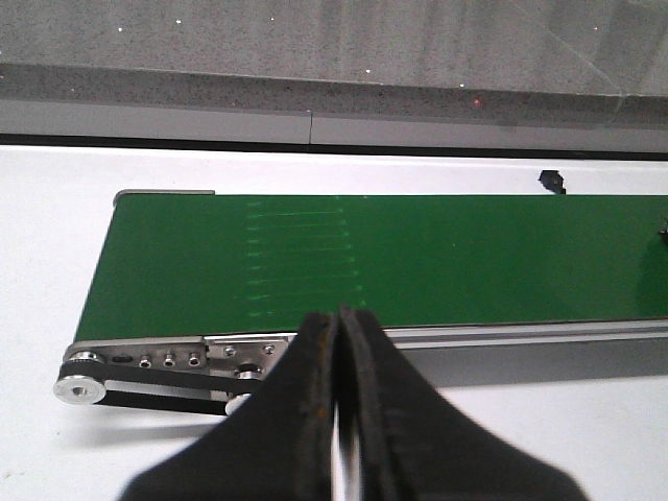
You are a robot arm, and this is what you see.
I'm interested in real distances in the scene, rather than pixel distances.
Operator: What is the direct line distance between the point at <541, 375> and the point at <160, 427>?
Robot: Roughly 0.287m
Operator: Identify whichever of the point at <160, 427> and the point at <598, 256> lies farther from the camera.
Robot: The point at <598, 256>
Operator: Tell me how far into the scene the point at <25, 379> sits, measured from the camera.
Robot: Roughly 0.360m
